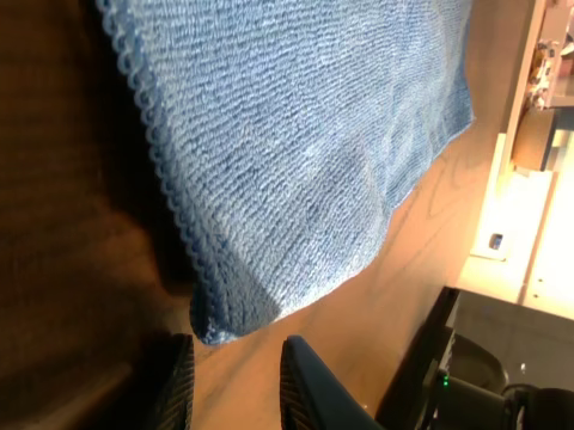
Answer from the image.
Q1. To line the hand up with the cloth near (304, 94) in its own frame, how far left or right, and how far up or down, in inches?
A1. 0.8 right, 2.1 up

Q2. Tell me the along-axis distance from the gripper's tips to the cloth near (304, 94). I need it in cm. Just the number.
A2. 4.6

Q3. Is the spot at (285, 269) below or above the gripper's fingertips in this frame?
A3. above

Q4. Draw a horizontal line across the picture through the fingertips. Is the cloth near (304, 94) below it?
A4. no

